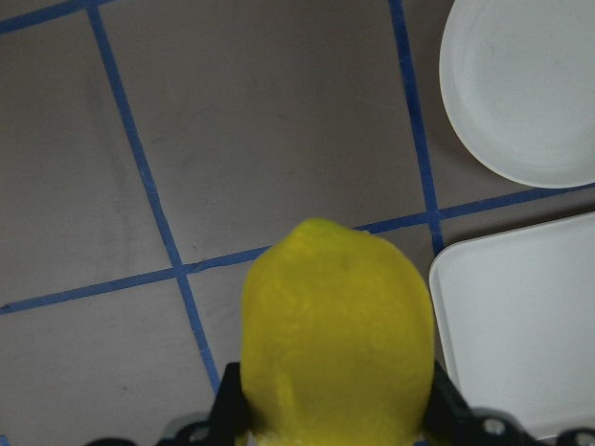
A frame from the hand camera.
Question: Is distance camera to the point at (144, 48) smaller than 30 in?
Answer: Yes

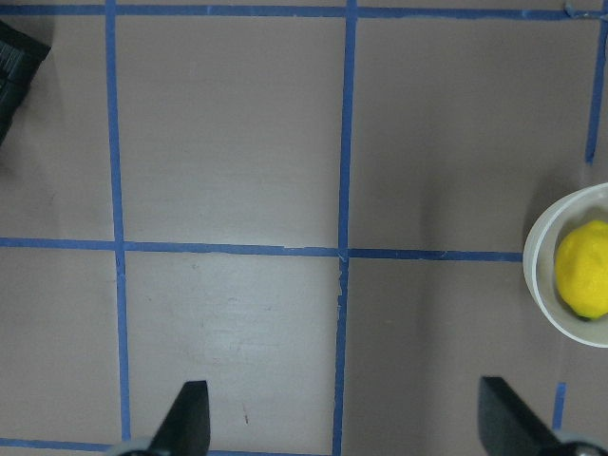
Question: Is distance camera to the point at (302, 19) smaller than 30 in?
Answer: Yes

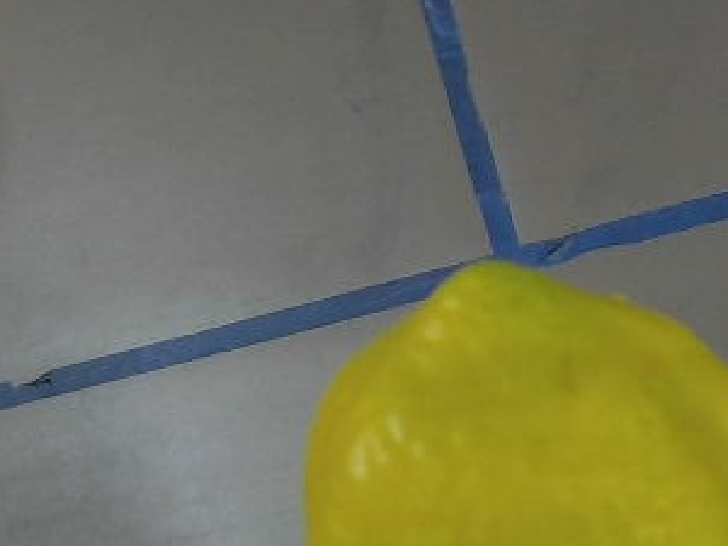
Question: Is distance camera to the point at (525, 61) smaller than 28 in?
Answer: Yes

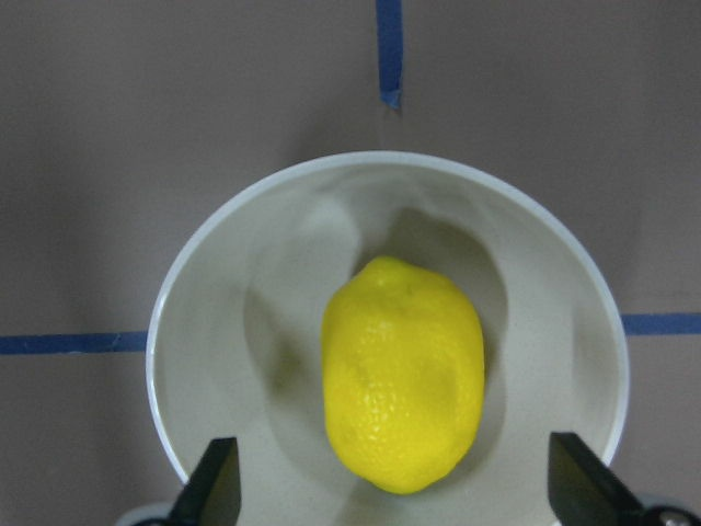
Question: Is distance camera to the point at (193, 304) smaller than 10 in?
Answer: Yes

